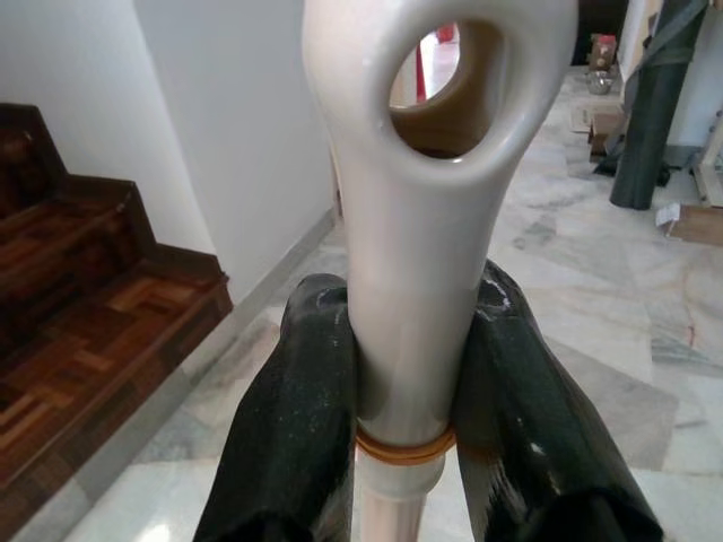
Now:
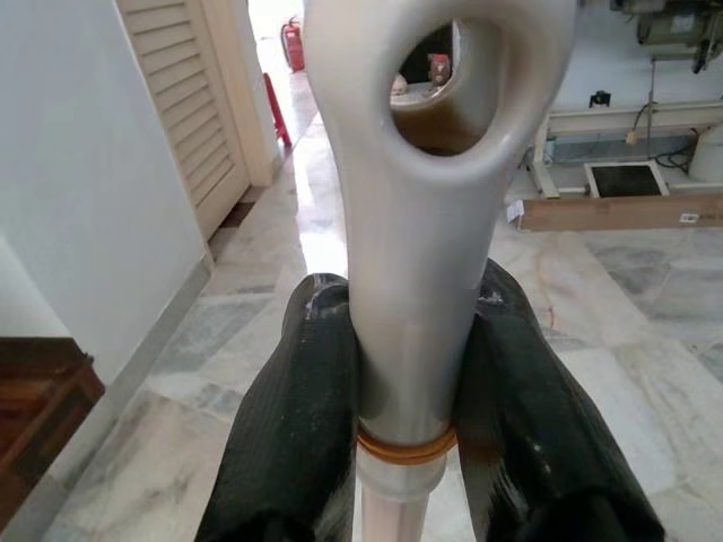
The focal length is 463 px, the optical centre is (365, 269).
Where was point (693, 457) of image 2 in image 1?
out of view
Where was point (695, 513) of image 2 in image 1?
out of view
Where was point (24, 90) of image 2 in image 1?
[217, 26]
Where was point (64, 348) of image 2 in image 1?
[209, 264]
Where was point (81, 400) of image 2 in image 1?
[214, 312]
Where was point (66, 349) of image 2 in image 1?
[209, 265]
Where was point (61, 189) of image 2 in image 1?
[230, 120]
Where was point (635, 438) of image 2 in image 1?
out of view
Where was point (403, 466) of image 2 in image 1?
on the gripper
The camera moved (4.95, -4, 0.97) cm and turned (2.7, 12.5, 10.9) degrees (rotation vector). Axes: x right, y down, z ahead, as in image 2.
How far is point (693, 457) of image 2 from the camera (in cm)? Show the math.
In image 1: out of view, so can't triangulate
Estimated depth ≈ 87.5 cm
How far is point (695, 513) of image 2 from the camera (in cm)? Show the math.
In image 1: out of view, so can't triangulate
Estimated depth ≈ 80.2 cm
